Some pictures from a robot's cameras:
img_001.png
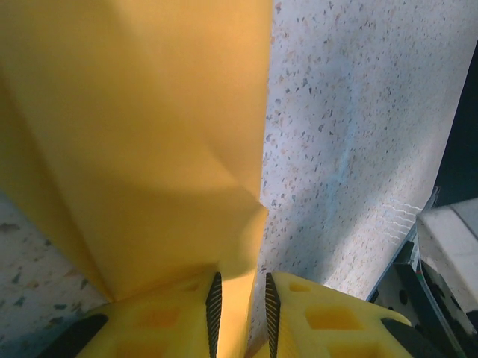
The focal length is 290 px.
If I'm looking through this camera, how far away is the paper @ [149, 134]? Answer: 2.5 inches
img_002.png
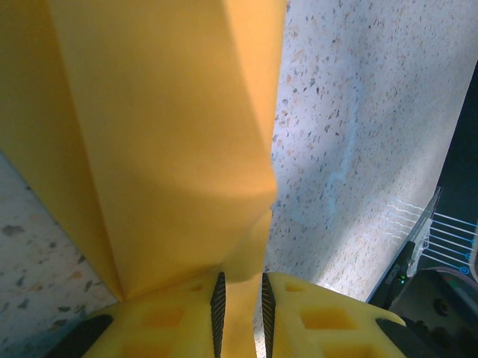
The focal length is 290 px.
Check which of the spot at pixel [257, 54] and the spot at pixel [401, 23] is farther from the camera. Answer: The spot at pixel [401, 23]
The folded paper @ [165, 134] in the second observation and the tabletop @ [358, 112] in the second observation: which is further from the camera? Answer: The tabletop
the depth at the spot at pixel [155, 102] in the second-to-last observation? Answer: 2.5 inches
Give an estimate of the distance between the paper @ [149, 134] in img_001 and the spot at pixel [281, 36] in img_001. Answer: 2.1 inches
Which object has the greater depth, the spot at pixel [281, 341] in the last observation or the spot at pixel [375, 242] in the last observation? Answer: The spot at pixel [375, 242] in the last observation
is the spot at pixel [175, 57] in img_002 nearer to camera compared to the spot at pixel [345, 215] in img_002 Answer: Yes
